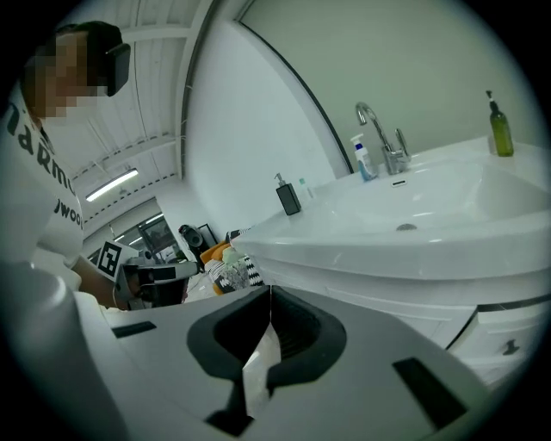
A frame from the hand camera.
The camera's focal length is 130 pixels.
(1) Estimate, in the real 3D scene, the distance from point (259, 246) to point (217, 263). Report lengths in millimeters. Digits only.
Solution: 1668
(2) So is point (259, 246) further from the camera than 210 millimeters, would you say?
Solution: yes
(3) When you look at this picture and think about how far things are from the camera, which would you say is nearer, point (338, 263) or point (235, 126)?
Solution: point (338, 263)
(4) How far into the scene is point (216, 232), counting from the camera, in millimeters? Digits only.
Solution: 3366
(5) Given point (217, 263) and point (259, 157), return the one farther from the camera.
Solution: point (217, 263)
